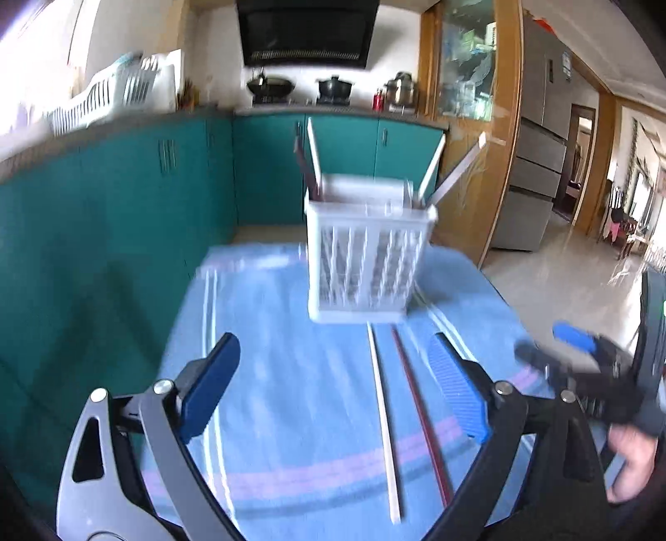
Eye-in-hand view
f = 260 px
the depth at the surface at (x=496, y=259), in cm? Roughly 154.3cm.
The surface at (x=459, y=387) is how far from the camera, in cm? 7.7cm.
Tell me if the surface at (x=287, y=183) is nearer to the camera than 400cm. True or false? true
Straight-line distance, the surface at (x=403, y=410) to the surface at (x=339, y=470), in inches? Close to 3.7in.
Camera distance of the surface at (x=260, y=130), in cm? Close to 127.0cm.
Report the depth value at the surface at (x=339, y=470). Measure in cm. The camera is 17.5cm from the surface at (x=339, y=470).
